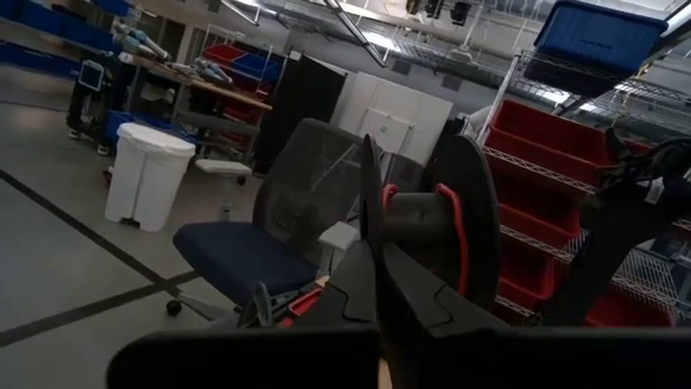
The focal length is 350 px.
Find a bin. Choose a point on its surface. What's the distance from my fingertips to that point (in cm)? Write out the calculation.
Where the fingertips would meet: at (380, 258), depth ≈ 11.0 cm
Bin: at (154, 155), depth ≈ 209.0 cm
Ahead = object depth - fingertip depth = 209.0 - 11.0 = 198.0 cm
Right of the fingertips ≈ -117.0 cm
Down from the fingertips ≈ -27.5 cm
Straight-line distance = √(ahead² + right² + down²) = √(198.0² + (-117.0)² + (-27.5)²) = 231.6 cm
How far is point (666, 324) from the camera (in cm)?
164.1
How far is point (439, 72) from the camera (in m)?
4.90
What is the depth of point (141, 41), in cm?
317.5
